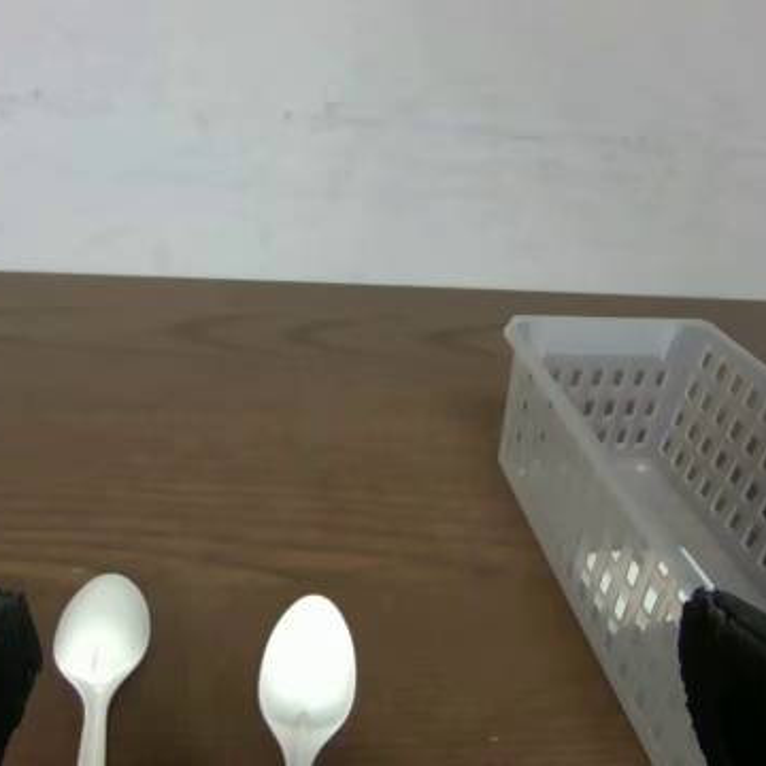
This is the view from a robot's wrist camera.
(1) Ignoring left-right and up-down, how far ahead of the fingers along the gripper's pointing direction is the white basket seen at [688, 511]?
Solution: The white basket seen at [688, 511]: 25.2 centimetres.
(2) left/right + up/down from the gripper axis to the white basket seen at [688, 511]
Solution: It's 19.4 centimetres right and 16.7 centimetres down in the gripper's frame.
